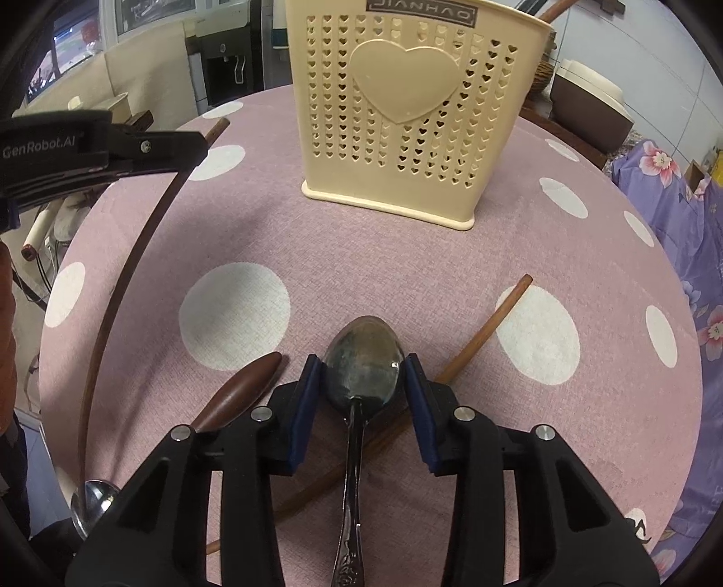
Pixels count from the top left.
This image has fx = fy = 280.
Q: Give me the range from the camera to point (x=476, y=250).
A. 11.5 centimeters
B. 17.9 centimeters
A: B
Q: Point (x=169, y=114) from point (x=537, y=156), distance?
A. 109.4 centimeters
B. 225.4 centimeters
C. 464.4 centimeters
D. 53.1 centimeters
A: A
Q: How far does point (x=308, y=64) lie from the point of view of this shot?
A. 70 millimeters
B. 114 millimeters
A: B
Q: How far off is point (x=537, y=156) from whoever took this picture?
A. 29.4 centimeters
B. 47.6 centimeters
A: A
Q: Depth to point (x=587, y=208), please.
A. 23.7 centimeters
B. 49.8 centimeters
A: A
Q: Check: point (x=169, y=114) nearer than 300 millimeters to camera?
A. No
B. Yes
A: A
